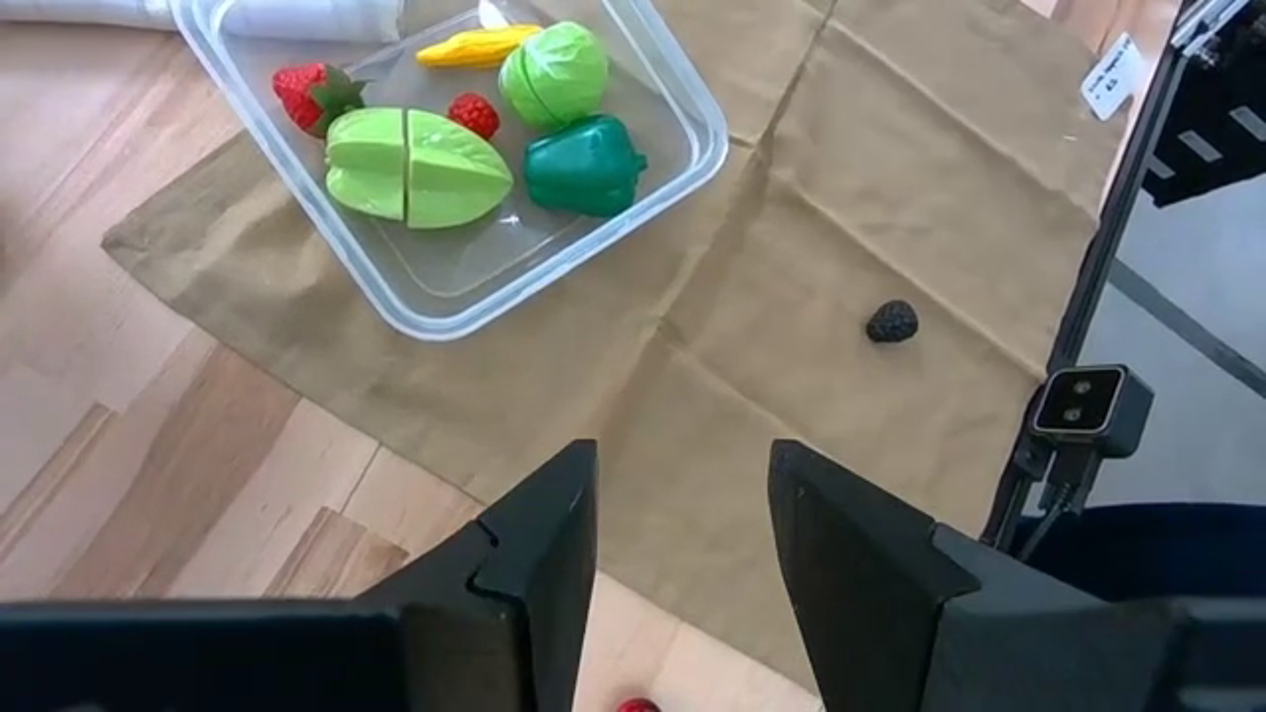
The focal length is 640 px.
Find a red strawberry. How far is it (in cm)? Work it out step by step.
Pixel: (313, 88)
Edge pixels: (287, 114), (341, 71)
Apparent span = sqrt((341 - 287)^2 + (114 - 71)^2) = 69 px
True span ≈ 3.0 cm
Depth = focal length * true span / apparent span = 640 * 3.0 / 69 = 27.8 cm
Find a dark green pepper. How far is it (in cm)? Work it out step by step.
Pixel: (582, 165)
Edge pixels: (530, 197), (635, 150)
Apparent span = sqrt((635 - 530)^2 + (197 - 150)^2) = 115 px
True span ≈ 5.5 cm
Depth = focal length * true span / apparent span = 640 * 5.5 / 115 = 30.6 cm
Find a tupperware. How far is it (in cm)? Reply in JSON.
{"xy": [442, 277], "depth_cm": 30.6}
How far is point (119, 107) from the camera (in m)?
0.278
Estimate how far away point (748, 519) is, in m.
0.331
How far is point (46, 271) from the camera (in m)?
0.263
